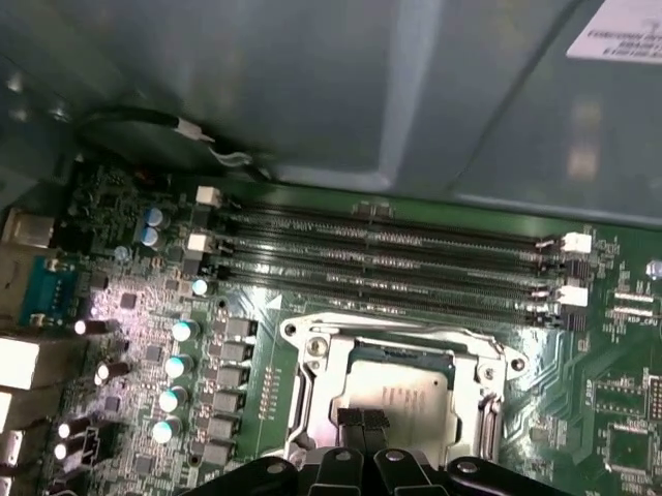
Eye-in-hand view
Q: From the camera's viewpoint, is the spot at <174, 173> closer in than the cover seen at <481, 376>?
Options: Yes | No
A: No
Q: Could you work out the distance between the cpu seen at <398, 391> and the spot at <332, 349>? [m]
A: 0.030 meters
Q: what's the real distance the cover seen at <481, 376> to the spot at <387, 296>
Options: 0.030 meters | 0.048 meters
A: 0.048 meters
